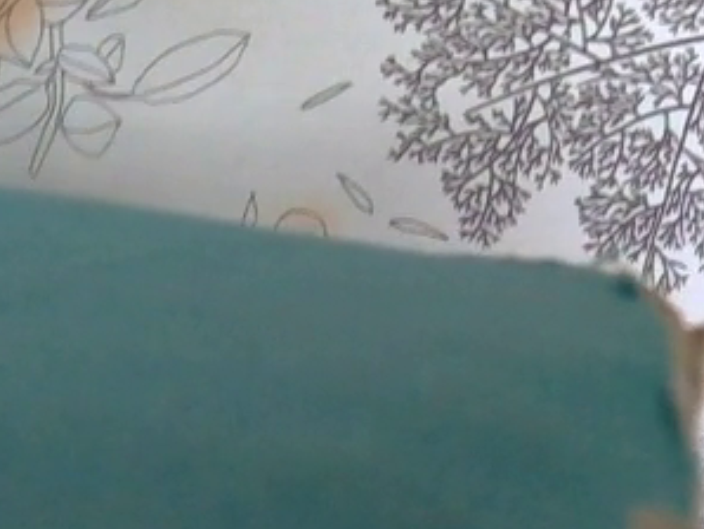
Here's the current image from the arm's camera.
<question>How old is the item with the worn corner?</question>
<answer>I can't tell its age from the photo.</answer>
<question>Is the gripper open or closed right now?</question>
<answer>Can't tell, no gripper visible</answer>
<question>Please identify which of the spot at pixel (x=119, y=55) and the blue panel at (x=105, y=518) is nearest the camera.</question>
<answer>the blue panel at (x=105, y=518)</answer>
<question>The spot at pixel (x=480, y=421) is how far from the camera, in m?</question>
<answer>0.126 m</answer>
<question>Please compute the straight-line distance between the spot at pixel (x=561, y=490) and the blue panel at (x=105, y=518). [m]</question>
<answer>0.062 m</answer>
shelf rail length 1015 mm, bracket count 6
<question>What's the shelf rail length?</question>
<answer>1015 mm</answer>
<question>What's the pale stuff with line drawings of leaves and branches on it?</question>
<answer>A surface with a botanical print</answer>
